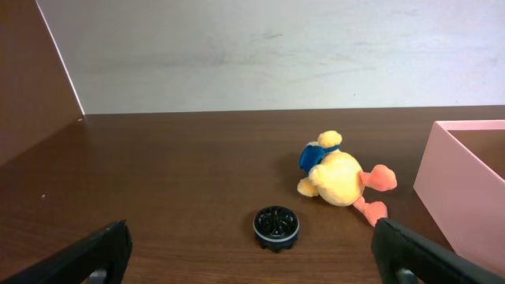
does the yellow plush duck at (337, 180) fall within 150 millimetres of gripper tips no
